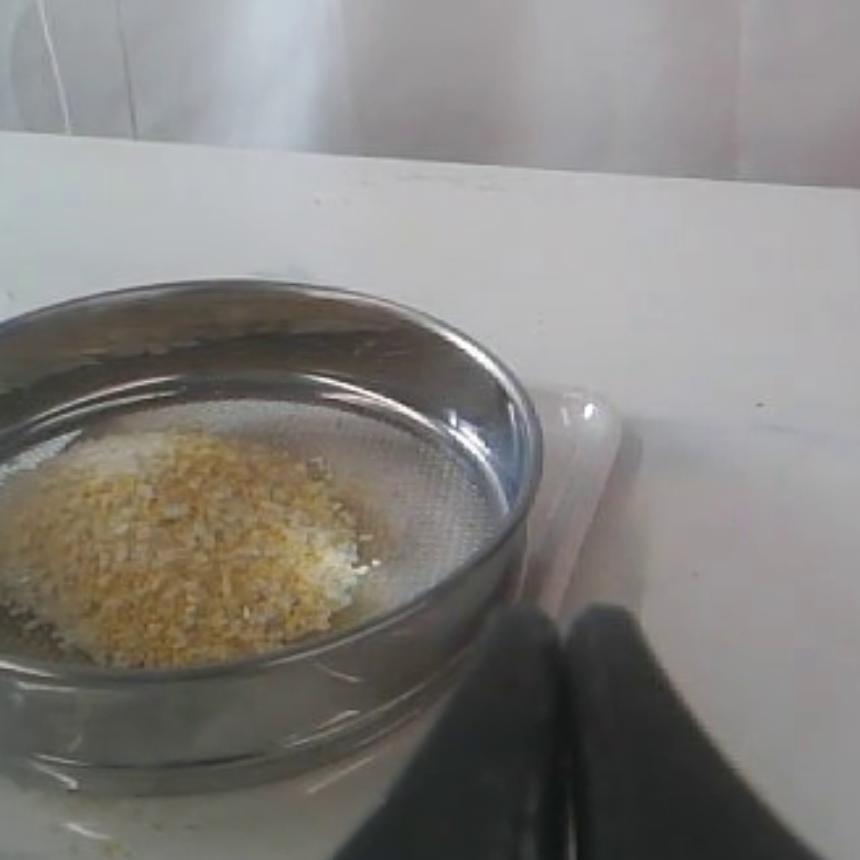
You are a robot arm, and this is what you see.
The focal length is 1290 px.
the wide shallow steel sieve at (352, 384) left or right of hand - left
the wide shallow steel sieve approach-axis distance ahead of gripper - 336 mm
